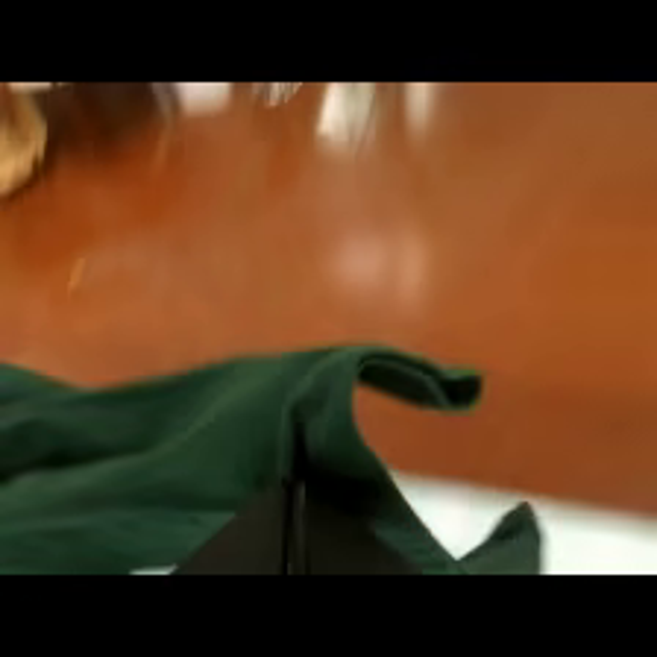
**How far off is point 315,529 from whoever took this picture, in metres?**
Approx. 0.155m

**what is distance of point 365,547 to the camera
(Unit: metres)**
Approx. 0.142m

**Point 244,549 closer than 0.07m to the lens?**
No

**Camera-to-point 332,552 range, in metres?**
Approx. 0.141m

